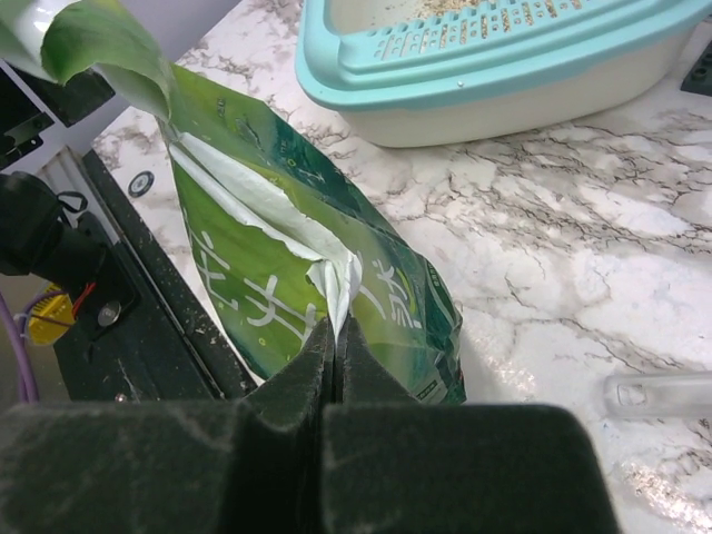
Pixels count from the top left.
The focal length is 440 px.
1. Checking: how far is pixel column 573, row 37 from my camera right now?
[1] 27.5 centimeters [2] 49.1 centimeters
[1]
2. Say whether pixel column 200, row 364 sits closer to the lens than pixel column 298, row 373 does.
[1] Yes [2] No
[2]
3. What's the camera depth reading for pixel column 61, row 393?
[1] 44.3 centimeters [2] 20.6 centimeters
[1]
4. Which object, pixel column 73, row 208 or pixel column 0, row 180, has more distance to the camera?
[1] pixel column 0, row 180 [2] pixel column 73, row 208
[2]
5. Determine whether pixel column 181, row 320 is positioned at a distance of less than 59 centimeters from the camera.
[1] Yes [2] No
[1]
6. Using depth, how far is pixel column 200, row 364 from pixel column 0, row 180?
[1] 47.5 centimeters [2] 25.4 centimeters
[2]
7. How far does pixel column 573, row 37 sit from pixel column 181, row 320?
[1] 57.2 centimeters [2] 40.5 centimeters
[2]
